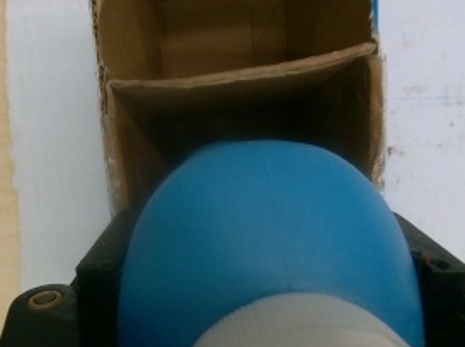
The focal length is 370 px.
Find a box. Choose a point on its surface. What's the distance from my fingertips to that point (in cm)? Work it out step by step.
Where the fingertips would meet: pixel (250, 229), depth ≈ 11.4 cm
Box: pixel (234, 45), depth ≈ 28.4 cm
Forward = object depth − fingertip depth = 28.4 − 11.4 = 17.0 cm
Right of the fingertips ≈ 0.2 cm
Down from the fingertips ≈ -13.0 cm
Straight-line distance = √(forward² + right² + down²) = √(17.0² + 0.2² + (-13.0)²) = 21.4 cm
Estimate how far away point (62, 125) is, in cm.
30.2
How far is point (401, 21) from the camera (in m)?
0.284
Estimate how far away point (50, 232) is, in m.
0.314
